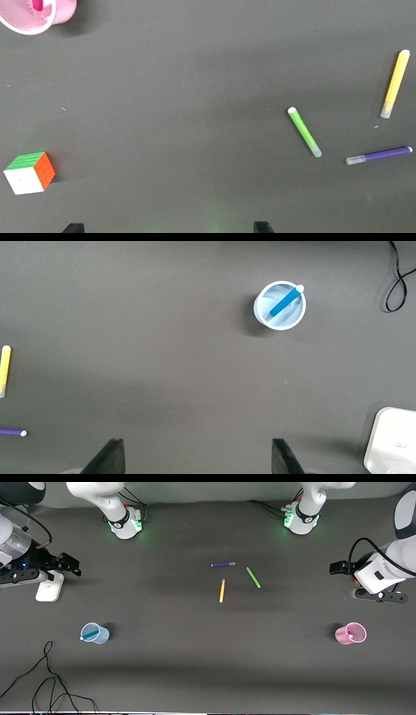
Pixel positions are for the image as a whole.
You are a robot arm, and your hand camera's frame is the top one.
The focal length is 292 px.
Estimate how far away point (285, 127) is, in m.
0.593
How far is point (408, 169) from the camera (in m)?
0.642
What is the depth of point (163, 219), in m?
0.700
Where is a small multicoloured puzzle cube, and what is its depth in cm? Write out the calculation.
Pixel: (30, 171)
Edge pixels: (21, 155), (40, 192)
Size in pixels = √((40 - 21)² + (192 - 155)²) = 42 px
Real size ≈ 8.7 cm
Distance from the camera = focal length · real size / size in pixels = 292 · 8.7 / 42 = 60.5 cm
